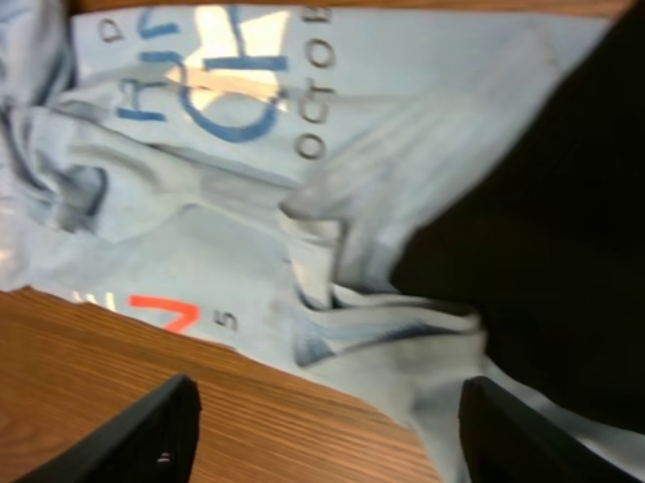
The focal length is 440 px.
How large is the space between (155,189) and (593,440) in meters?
0.244

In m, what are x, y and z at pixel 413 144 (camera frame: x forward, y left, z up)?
(0.206, -0.043, 0.046)

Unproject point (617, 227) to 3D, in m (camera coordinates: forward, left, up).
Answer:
(0.165, -0.114, 0.005)

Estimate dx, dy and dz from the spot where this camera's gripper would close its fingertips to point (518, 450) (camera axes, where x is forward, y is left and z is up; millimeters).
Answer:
(-27, -30, 1)

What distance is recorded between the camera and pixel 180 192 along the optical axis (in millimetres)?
240

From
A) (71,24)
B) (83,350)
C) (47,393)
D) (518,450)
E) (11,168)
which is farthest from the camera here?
(47,393)

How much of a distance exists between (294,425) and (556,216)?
0.176 meters

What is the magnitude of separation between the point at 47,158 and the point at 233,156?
0.122 metres

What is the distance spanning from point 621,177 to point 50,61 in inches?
12.47

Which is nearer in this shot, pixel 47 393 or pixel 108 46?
pixel 108 46

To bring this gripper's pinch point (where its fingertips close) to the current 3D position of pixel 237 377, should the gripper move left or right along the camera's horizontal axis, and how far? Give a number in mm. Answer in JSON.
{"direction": "left", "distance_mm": 52}

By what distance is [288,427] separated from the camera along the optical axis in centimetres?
25.0

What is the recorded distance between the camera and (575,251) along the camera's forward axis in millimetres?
172

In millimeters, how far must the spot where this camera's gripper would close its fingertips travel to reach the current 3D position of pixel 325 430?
161

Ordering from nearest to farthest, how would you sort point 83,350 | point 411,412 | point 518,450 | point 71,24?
point 518,450, point 411,412, point 71,24, point 83,350

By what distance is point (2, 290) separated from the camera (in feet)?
1.137

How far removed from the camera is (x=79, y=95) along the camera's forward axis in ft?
0.847

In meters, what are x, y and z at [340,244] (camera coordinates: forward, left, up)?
(0.205, -0.009, -0.002)

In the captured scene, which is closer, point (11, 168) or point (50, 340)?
point (11, 168)

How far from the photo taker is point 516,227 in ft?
0.594

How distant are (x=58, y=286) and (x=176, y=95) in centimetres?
16.7

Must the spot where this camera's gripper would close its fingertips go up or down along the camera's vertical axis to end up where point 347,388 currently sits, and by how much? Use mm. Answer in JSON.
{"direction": "down", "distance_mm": 34}

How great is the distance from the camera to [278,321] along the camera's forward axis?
23.0 centimetres

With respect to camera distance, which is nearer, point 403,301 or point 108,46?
point 403,301

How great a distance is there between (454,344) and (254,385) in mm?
128

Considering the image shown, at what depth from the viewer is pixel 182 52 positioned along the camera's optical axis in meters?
0.249

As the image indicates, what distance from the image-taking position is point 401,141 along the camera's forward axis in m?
0.208
